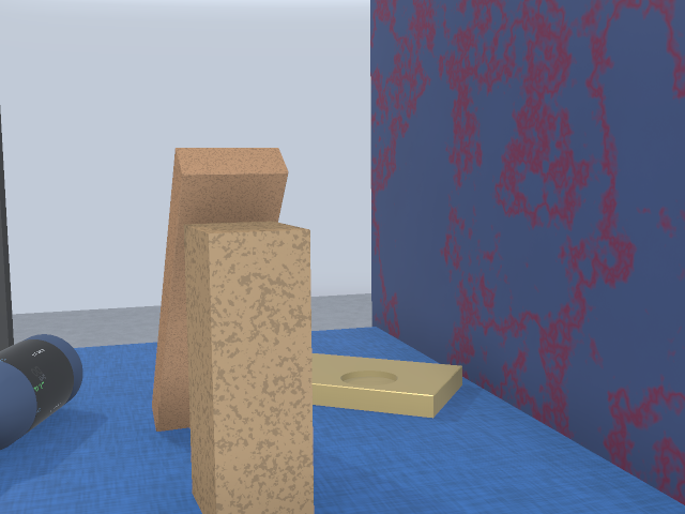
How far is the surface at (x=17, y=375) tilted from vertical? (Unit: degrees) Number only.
46
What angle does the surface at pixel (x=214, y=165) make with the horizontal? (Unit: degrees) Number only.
37
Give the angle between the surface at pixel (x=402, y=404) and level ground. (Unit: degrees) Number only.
90
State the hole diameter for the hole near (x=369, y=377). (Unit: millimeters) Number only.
37
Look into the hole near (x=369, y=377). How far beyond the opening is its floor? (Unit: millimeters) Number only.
4
